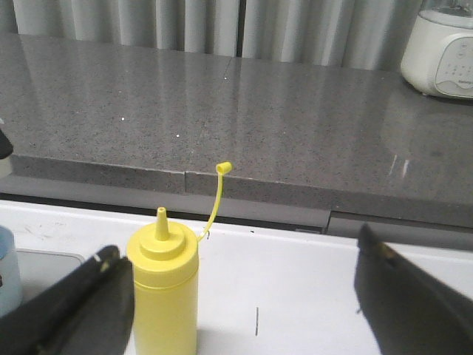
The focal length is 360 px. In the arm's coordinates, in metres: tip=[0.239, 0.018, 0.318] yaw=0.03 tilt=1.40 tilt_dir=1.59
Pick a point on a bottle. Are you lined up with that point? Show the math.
Bottle: at (163, 249)
Where the gripper would land, going straight down: below the image
Error right in the image ~ -0.057 m
Error up in the image ~ 0.134 m
Image right, in the arm's axes = (cos(yaw), sin(yaw)) = (cos(0.03), sin(0.03)) = (1.000, 0.030)
Image up, in the arm's axes = (-sin(yaw), cos(yaw)) = (-0.030, 1.000)
Move = error right * image right + error up * image up = -0.057 * (1.000, 0.030) + 0.134 * (-0.030, 1.000) = (-0.061, 0.132) m
New position = tip + move = (0.239, 0.018) + (-0.061, 0.132) = (0.178, 0.150) m
Distance to move = sqrt((-0.061)**2 + 0.132**2) = 0.145 m
Lined up (within 0.02 m)? 0.145 >= 0.02, so no
